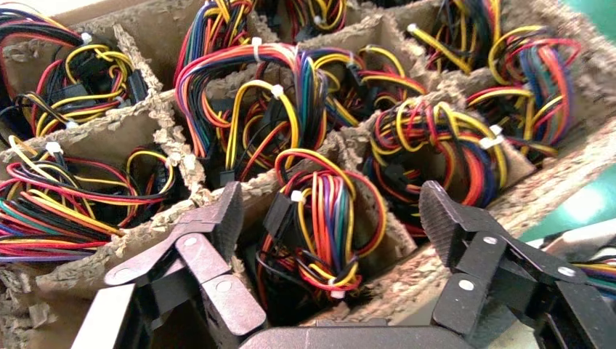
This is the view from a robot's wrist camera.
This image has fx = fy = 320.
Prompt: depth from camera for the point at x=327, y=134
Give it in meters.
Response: 0.204 meters, roughly.

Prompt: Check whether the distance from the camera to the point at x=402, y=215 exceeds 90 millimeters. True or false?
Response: True.

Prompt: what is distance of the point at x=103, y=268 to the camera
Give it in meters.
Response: Depth: 0.168 meters.

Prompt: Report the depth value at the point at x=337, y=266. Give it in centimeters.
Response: Roughly 15.9 centimeters from the viewpoint.

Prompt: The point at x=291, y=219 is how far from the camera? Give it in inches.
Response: 6.8 inches, roughly.

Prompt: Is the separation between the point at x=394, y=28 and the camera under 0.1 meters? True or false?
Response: False.

